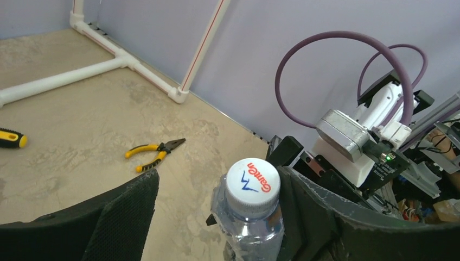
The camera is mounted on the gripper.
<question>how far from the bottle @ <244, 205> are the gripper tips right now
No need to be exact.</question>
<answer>approximately 30 mm</answer>
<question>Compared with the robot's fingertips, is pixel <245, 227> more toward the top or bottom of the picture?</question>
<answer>bottom</answer>
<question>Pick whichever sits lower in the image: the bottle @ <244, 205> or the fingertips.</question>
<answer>the bottle @ <244, 205></answer>
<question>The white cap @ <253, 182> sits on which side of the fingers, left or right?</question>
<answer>right</answer>
